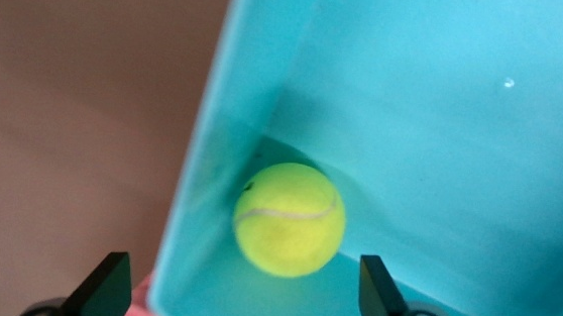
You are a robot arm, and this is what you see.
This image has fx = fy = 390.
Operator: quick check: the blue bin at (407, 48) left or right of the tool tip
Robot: Right, that's it.
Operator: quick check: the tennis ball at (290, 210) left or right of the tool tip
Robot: Right, that's it.
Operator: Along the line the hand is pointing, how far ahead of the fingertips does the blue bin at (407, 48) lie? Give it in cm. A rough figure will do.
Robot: Estimated 8 centimeters.
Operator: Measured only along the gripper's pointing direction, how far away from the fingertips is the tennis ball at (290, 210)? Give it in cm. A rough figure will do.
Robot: It's 7 centimeters.
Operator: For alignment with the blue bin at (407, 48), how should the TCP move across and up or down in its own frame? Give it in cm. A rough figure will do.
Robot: You'd move 9 centimeters to the right and 9 centimeters up.
